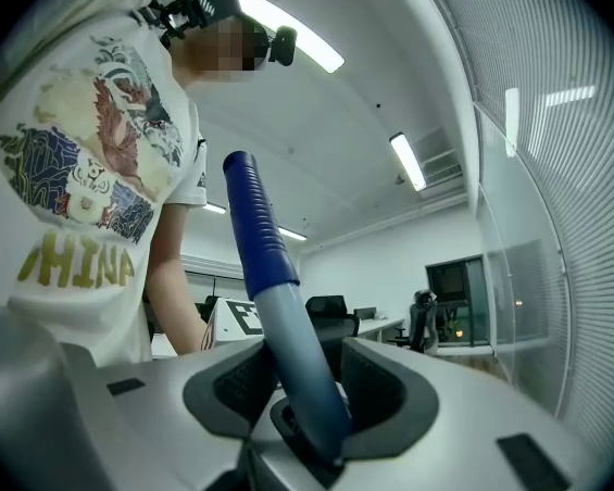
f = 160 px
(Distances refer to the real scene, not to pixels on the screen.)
Distance (pixel 350,247, pixel 340,247) = 0.35m
more remote of pixel 350,247 and pixel 263,159 = pixel 350,247
pixel 340,247 observed depth = 4.85m
pixel 232,248 range from camera = 4.51m
